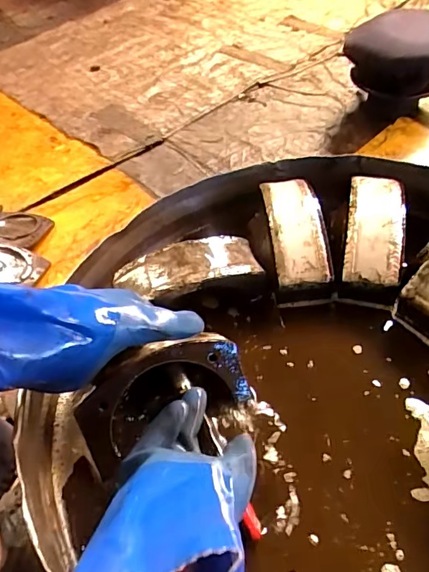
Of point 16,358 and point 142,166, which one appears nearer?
point 16,358

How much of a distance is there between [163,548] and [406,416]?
0.286 m

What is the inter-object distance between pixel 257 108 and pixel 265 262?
141.5 centimetres

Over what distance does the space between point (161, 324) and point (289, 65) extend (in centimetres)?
206.4

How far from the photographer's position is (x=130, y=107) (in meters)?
1.936

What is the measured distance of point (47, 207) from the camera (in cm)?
138.7

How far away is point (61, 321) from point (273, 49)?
2.425 metres

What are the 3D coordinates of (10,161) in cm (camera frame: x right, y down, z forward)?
(-72.7, -44.1, 169.1)

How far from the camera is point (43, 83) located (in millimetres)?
2472

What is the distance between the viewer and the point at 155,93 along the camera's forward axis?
206.9 centimetres

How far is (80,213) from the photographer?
4.463ft

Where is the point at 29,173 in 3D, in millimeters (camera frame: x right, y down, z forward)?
(-619, -377, 1588)

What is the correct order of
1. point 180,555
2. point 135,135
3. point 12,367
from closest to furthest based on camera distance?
point 180,555
point 12,367
point 135,135

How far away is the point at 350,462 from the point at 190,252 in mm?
266

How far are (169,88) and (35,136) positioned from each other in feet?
2.113

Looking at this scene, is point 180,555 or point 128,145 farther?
point 128,145

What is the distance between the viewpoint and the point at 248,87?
1.996 meters

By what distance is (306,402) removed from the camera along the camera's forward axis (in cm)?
46.3

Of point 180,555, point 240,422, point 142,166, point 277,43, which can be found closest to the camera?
point 180,555

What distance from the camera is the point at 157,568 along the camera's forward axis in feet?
0.788

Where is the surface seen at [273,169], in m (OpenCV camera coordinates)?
(0.077, -0.152, 0.623)

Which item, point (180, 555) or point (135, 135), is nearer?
point (180, 555)

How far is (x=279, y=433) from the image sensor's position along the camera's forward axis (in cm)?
44.2
